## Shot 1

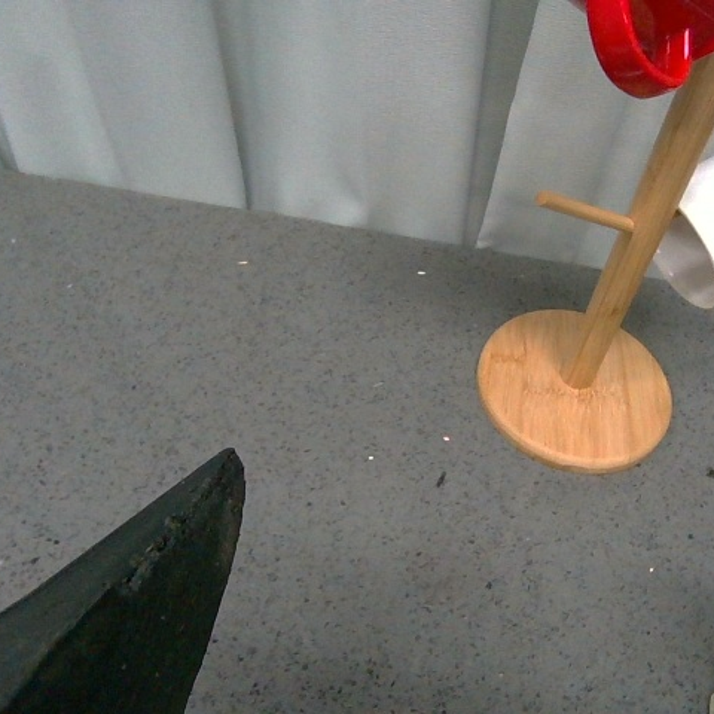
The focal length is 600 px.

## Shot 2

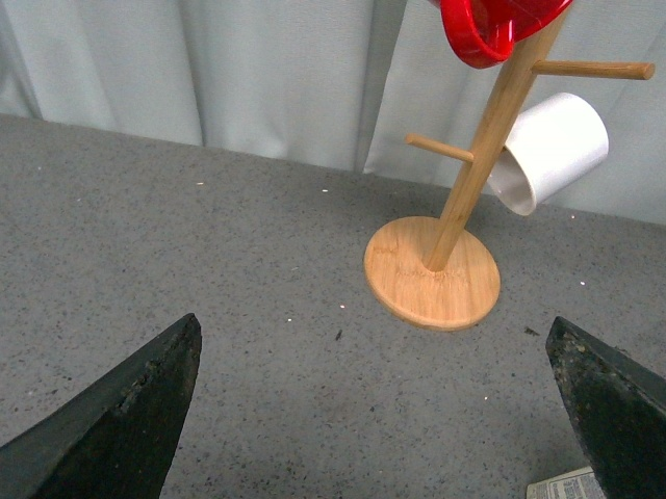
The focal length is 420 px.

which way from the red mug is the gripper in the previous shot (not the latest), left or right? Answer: left
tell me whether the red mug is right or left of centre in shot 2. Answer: right
